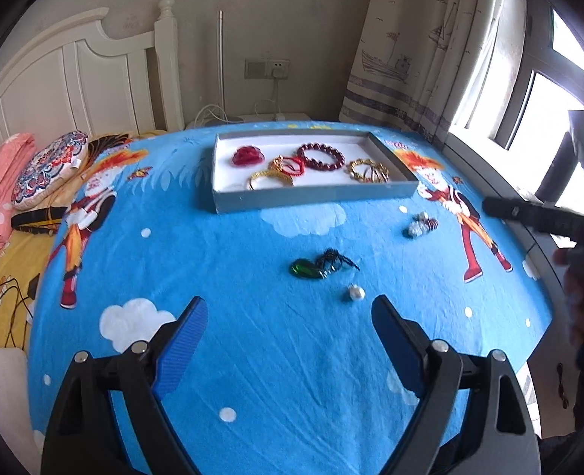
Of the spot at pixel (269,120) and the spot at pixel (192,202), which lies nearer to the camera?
The spot at pixel (192,202).
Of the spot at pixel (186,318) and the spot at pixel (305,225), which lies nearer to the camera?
The spot at pixel (186,318).
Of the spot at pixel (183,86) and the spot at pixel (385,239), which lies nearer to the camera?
The spot at pixel (385,239).
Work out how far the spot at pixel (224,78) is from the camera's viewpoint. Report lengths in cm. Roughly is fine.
Approx. 72 cm.
